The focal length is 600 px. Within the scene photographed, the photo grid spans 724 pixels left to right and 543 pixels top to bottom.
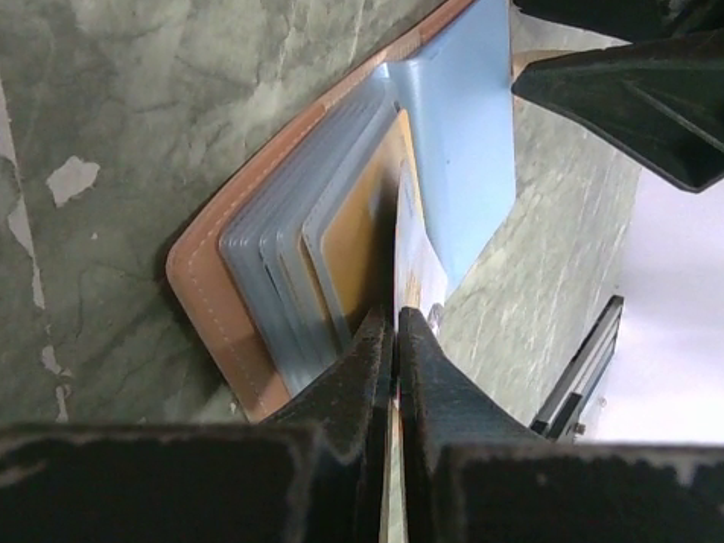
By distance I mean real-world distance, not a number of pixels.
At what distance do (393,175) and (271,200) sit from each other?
38 millimetres

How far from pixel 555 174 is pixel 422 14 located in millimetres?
185

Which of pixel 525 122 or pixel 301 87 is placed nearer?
pixel 301 87

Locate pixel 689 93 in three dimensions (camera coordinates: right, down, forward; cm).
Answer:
(10.7, -5.8, 18.4)

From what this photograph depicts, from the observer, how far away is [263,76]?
0.418 feet

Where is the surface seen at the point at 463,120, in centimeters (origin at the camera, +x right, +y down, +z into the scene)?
(3.2, -4.8, 18.7)

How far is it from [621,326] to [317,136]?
673mm

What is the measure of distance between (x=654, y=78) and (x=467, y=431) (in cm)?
15.7

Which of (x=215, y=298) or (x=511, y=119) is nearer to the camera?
(x=215, y=298)

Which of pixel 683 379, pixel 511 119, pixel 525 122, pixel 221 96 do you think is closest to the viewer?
pixel 221 96

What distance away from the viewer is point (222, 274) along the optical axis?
121 millimetres

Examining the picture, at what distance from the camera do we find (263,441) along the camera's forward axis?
0.114 feet

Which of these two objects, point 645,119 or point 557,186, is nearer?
point 645,119

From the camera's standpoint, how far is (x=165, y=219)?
0.117 meters

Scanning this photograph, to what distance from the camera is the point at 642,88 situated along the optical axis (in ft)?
0.606

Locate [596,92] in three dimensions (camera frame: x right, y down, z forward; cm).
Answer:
(7.8, -6.0, 19.1)

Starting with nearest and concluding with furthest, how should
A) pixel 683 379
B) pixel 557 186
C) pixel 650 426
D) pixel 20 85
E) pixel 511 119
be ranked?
pixel 20 85 → pixel 511 119 → pixel 557 186 → pixel 683 379 → pixel 650 426

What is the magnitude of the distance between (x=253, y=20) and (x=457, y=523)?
114 millimetres

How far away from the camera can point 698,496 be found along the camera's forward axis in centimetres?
3.0

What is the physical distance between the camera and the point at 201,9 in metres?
0.111

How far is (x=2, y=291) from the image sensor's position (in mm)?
95

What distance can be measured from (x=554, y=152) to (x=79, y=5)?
0.271 m

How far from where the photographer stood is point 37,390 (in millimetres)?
105
